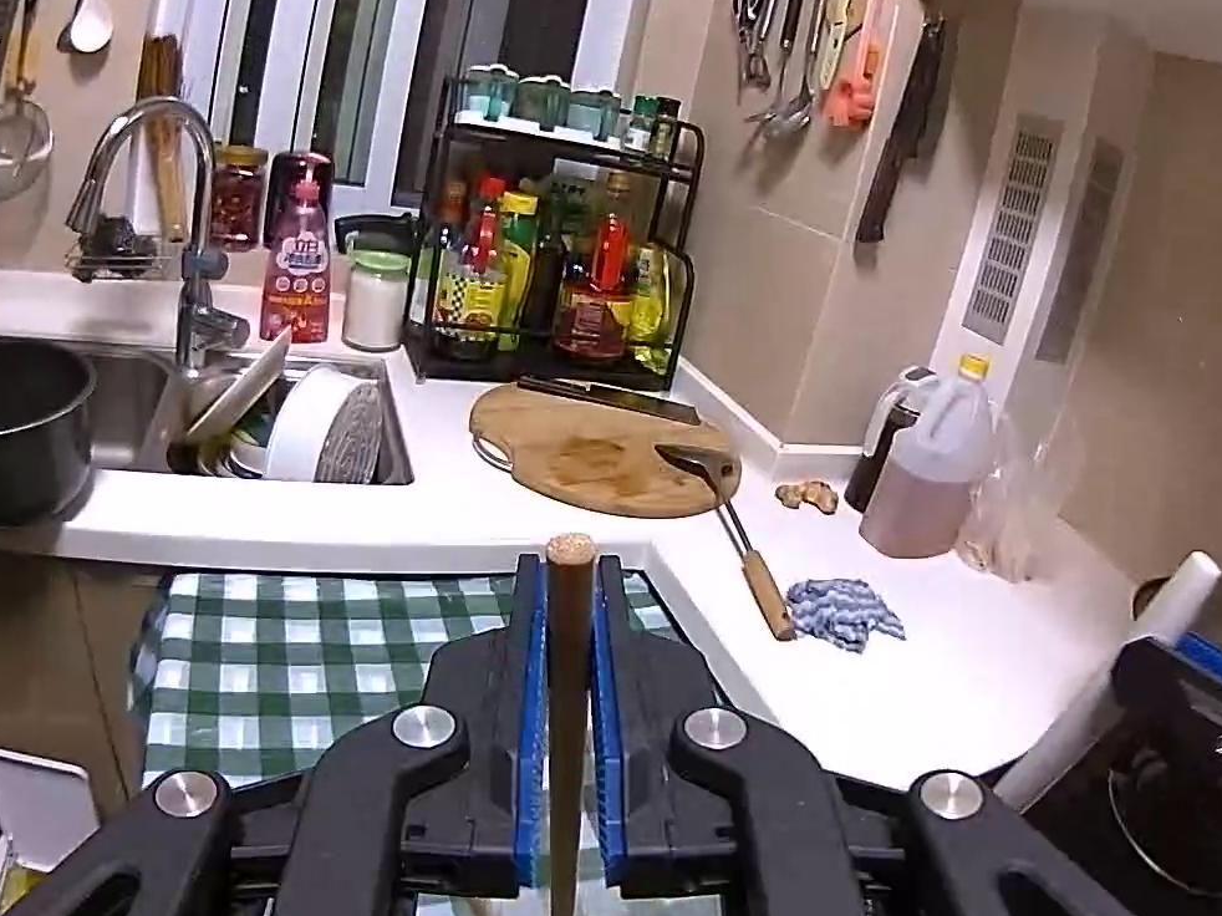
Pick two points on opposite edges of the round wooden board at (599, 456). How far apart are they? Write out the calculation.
Physical span ≈ 27.4 cm
Opposite edges: (471, 431), (696, 476)
Span in pixels = √((696 − 471)² + (476 − 431)²) = 229 px
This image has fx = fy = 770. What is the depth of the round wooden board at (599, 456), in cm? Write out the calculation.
Distance = focal length × physical span / span in pixels = 770 × 27.4 / 229 = 92.1 cm
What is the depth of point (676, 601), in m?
0.727
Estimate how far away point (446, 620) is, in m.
0.674
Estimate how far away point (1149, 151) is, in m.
0.763
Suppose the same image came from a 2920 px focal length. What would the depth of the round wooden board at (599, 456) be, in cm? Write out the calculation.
Distance = focal length × physical span / span in pixels = 2920 × 27.4 / 229 = 349.4 cm
